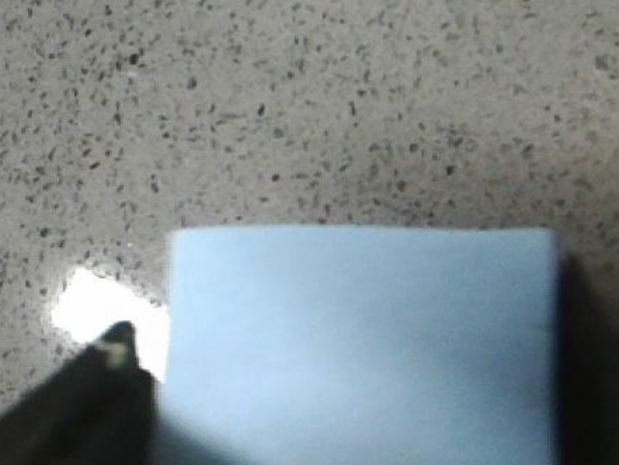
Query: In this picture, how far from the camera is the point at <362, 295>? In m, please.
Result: Around 0.104 m.
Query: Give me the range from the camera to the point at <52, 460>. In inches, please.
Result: Around 3.2 in.
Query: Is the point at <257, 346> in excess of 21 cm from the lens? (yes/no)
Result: No.
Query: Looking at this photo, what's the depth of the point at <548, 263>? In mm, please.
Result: Around 102 mm.
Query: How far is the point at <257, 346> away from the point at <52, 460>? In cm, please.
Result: Around 3.3 cm.
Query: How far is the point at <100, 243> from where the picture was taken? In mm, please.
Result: Around 175 mm.
